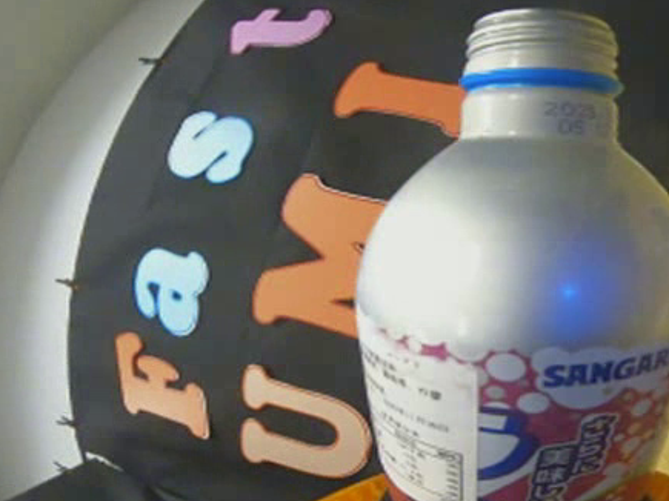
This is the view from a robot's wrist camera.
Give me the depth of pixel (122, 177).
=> Approximately 1.030 metres.
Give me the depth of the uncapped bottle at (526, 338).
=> Approximately 0.064 metres.
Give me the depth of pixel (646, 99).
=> Approximately 0.658 metres.
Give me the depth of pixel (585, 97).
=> Approximately 0.074 metres.
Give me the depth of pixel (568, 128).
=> Approximately 0.075 metres.
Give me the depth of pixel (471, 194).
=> Approximately 0.073 metres.
